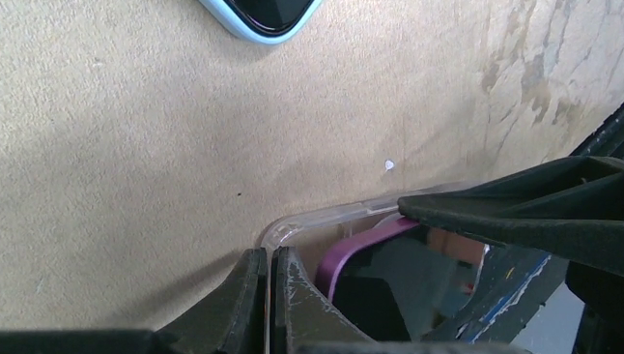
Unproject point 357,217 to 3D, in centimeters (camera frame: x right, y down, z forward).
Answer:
(2.0, 1.8, 18.3)

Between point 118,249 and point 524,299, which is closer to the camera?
point 118,249

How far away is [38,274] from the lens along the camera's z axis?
4.34 inches

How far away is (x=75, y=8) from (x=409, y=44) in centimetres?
12.5

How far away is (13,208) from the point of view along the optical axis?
10.2 centimetres

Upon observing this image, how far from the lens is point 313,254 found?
17.4 cm

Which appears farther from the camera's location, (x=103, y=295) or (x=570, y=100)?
(x=570, y=100)

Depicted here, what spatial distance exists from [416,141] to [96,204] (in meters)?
0.14

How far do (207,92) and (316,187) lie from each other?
60mm

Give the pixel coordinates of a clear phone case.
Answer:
(308, 223)

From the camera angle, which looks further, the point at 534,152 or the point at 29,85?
the point at 534,152

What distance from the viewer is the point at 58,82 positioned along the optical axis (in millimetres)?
101

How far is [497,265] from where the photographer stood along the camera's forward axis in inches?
11.19

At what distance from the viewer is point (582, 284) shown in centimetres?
17.6

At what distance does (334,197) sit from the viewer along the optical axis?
0.569ft

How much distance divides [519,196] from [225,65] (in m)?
0.13

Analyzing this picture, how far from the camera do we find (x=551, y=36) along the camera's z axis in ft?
0.81

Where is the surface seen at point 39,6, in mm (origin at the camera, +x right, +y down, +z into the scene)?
(-64, -40, 95)
